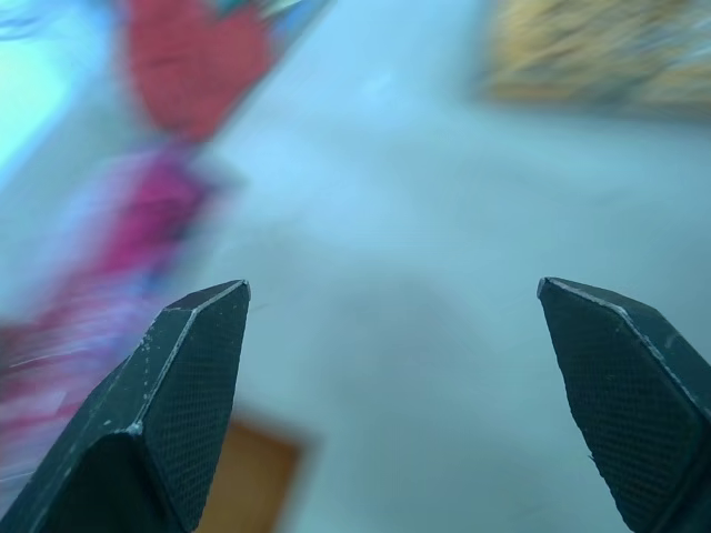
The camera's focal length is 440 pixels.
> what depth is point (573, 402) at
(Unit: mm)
89 millimetres
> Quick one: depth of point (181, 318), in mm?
73 millimetres
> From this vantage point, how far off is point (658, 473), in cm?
6.5 centimetres
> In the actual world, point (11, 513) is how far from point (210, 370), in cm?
3.3 centimetres
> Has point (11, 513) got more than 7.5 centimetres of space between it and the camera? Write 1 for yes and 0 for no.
0
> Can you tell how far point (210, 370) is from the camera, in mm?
78 millimetres
